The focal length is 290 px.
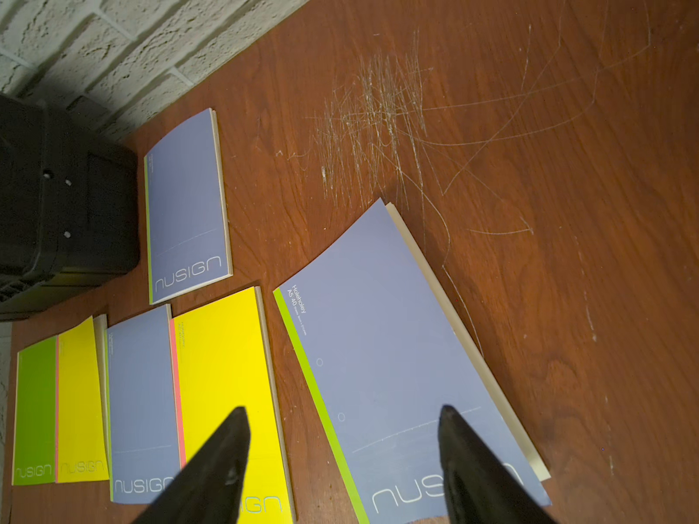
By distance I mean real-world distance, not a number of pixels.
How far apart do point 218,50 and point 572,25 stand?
0.411 m

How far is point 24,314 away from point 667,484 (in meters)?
0.842

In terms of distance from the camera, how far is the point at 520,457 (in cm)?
20.3

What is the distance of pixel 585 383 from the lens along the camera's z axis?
193mm

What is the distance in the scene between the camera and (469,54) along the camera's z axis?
0.247 m

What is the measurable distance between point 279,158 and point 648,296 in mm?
328

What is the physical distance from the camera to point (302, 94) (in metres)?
0.323

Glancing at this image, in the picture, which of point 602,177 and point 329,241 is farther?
point 329,241

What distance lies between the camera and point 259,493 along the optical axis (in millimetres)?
289

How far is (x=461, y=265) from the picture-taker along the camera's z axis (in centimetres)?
23.2

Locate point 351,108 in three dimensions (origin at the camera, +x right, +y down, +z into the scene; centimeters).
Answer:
(0.2, -14.4, 29.3)

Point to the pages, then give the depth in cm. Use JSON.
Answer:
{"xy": [394, 344], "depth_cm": 24.9}

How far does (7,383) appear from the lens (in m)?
0.567

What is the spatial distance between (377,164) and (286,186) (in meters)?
0.105

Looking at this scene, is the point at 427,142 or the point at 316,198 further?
the point at 316,198

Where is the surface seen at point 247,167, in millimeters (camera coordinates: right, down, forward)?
(-121, -105, 348)

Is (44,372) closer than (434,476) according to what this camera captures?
No

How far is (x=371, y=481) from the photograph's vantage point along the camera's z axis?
0.245 meters
